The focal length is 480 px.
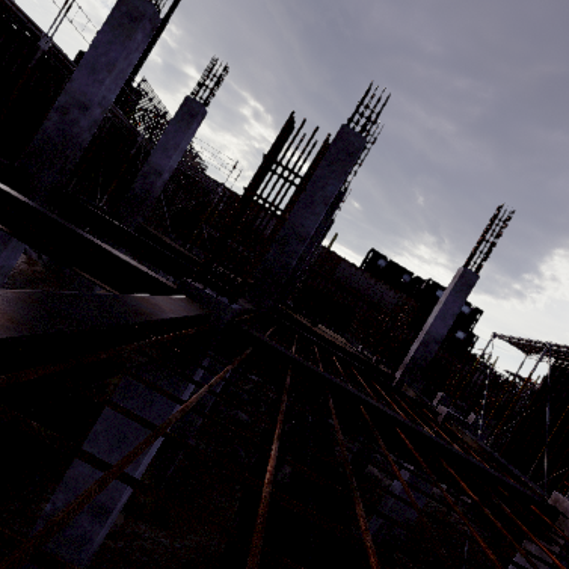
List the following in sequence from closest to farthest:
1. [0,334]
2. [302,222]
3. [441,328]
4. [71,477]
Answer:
[0,334]
[71,477]
[302,222]
[441,328]

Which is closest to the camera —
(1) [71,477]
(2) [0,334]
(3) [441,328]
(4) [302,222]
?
(2) [0,334]

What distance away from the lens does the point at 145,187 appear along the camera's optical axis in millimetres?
15349

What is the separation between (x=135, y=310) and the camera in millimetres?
3065

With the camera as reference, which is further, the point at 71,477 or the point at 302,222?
the point at 302,222

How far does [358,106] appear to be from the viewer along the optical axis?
33.5ft

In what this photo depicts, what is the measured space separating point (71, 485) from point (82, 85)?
8171 mm

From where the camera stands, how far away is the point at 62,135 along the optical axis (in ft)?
34.0

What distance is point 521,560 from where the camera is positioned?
5284 millimetres

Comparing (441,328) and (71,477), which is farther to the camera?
(441,328)

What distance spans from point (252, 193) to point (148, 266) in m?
16.0

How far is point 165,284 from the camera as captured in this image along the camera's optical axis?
17.2ft

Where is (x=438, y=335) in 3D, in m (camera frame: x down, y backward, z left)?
(1.64, -14.80, -4.92)

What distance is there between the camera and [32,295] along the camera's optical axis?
2208 mm

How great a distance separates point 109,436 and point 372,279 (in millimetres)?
38118

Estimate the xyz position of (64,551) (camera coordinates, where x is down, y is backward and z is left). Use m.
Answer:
(2.75, -5.05, 2.23)

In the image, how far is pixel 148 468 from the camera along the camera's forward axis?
9515 mm

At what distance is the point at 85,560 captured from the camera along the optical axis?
16.8ft

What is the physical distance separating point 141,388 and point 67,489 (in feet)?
4.18

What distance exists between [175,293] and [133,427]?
145 centimetres

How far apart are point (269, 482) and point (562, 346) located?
42.4 ft

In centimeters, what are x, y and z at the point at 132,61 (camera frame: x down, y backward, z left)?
(-459, -1079, 308)

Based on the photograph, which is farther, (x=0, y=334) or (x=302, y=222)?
(x=302, y=222)
